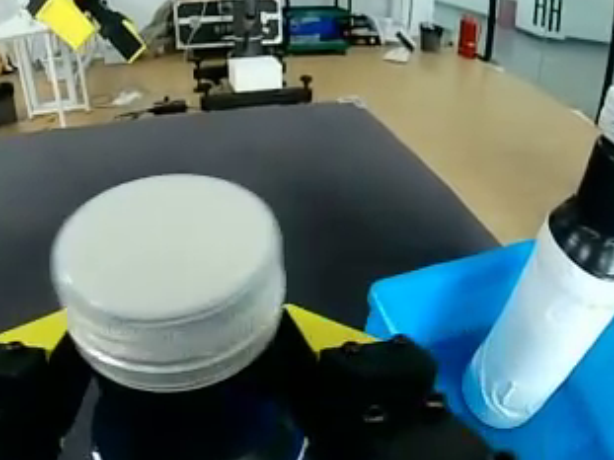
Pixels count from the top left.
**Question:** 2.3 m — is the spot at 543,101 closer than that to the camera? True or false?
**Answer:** False

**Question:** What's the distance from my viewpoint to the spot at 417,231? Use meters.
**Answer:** 0.400 m

